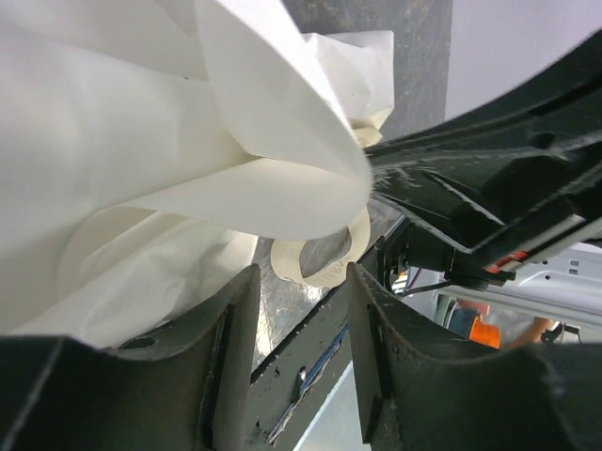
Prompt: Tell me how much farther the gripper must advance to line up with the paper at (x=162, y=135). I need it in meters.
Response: 0.057 m.

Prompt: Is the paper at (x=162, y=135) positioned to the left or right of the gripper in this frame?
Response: Left.

